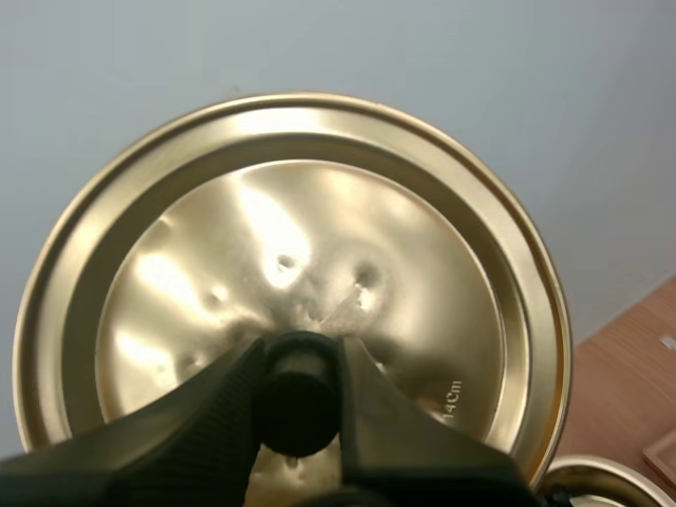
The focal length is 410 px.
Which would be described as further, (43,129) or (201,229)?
(43,129)

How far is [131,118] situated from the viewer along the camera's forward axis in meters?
0.276

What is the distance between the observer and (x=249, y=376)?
4.19 inches

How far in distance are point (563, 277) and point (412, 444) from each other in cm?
49.4

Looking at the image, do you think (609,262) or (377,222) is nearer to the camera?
(377,222)

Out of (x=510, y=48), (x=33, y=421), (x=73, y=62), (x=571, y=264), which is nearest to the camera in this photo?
(x=33, y=421)

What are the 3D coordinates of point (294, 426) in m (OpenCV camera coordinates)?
(-0.013, 0.045, 0.107)

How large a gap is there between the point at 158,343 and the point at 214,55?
0.216 meters

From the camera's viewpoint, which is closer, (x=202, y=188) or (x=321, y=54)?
(x=202, y=188)

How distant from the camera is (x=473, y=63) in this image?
1.005 ft

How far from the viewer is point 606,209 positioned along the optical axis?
0.451 m

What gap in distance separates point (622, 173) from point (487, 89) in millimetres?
218

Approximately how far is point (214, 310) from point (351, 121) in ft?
0.241

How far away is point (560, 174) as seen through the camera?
0.399 metres

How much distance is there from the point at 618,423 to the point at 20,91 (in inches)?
25.83

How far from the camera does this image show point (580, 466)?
0.423m

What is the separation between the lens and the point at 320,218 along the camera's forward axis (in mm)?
133

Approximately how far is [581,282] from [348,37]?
1.349 feet

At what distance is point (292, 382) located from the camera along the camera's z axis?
106 millimetres

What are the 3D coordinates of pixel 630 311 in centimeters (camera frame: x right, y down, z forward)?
(39.6, 8.2, 56.6)

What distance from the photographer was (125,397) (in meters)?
0.133

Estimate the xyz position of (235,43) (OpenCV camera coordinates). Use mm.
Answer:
(-74, -140, 274)

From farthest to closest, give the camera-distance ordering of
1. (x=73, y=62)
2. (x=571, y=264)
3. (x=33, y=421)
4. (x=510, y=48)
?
1. (x=571, y=264)
2. (x=510, y=48)
3. (x=73, y=62)
4. (x=33, y=421)
